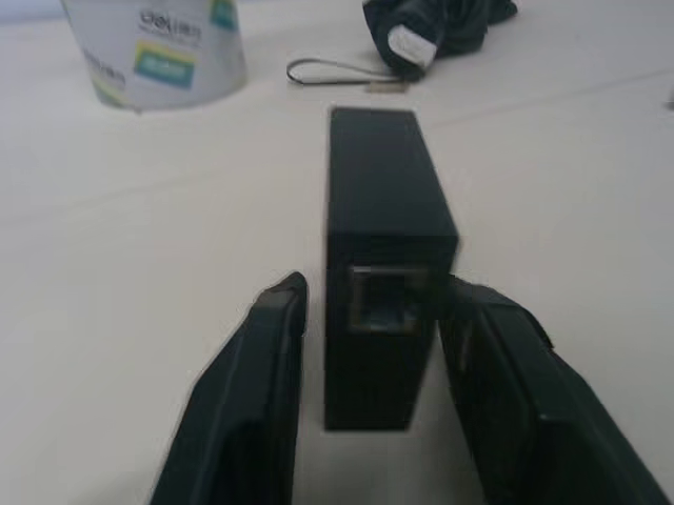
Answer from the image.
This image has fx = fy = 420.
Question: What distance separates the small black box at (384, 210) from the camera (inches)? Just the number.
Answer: 3.0

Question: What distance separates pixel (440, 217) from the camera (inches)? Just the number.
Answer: 2.9

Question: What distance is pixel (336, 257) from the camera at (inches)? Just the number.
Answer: 2.9

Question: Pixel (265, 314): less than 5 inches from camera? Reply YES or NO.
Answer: YES.

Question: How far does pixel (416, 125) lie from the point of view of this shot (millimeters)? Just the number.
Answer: 104

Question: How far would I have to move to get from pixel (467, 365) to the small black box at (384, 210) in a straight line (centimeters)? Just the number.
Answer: 3.5

